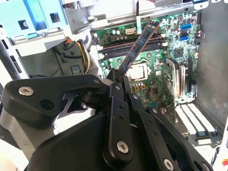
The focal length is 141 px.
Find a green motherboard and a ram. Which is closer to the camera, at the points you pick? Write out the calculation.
Green motherboard: at (156, 76), depth: about 37.6 cm
Ram: at (139, 43), depth: about 14.8 cm
Depths: 14.8 < 37.6
Closer: ram
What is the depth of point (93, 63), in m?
0.371
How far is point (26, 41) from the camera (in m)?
0.193
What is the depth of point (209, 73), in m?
0.322
